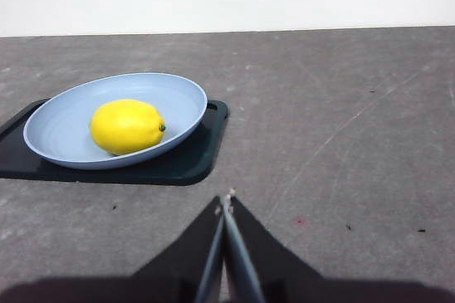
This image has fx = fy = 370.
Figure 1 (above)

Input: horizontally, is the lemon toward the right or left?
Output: left
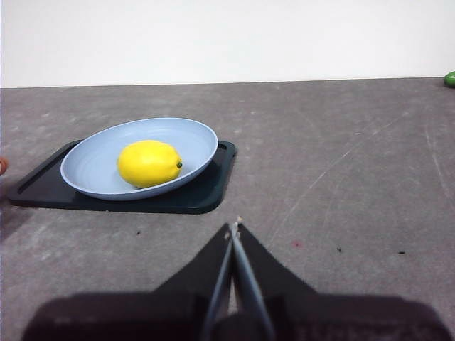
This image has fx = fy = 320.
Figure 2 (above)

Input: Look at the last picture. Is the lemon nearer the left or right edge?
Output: left
